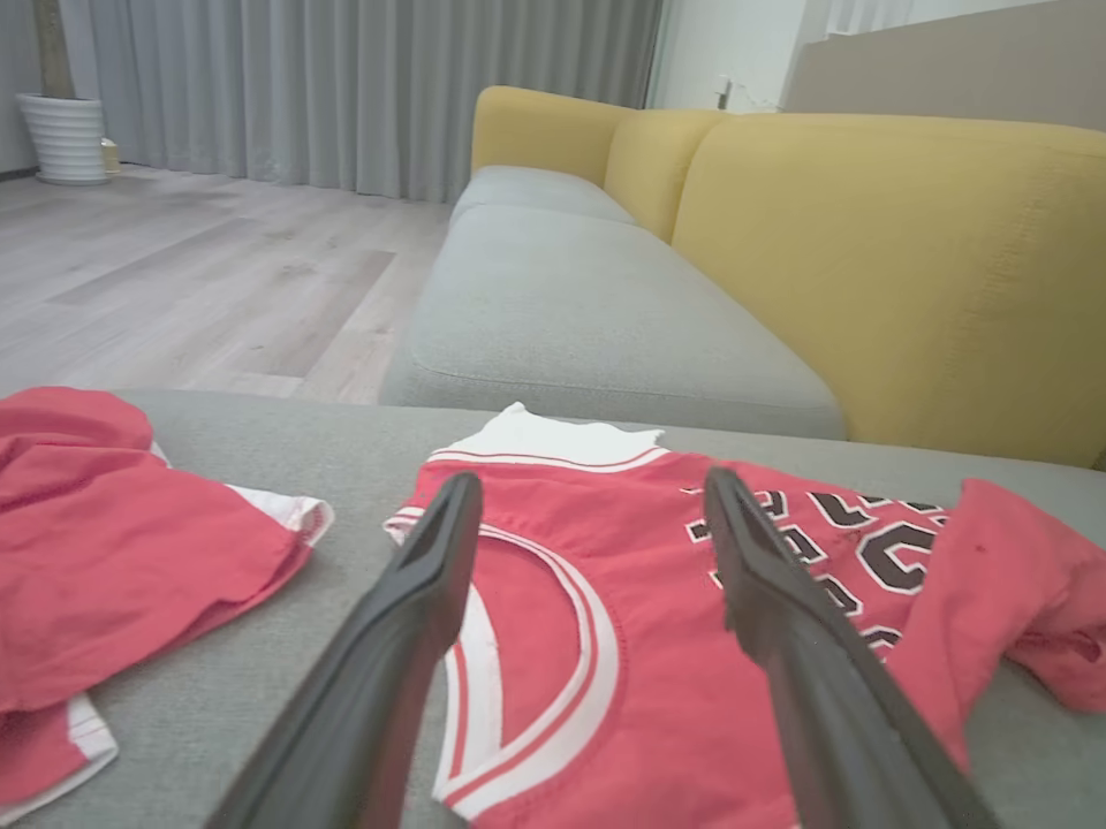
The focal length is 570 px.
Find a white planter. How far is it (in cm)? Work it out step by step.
Location: (65, 138)
Opposite edges: (34, 145), (104, 127)
Size in the image = √((104 − 34)² + (145 − 127)²) = 72 px
True size ≈ 30.0 cm
Depth = focal length × true size / size in the image = 570 × 30.0 / 72 = 237.5 cm
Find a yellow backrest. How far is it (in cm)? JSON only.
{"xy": [934, 265], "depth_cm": 63.2}
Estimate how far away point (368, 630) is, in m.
0.072
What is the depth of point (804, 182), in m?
0.930
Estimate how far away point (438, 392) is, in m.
0.592
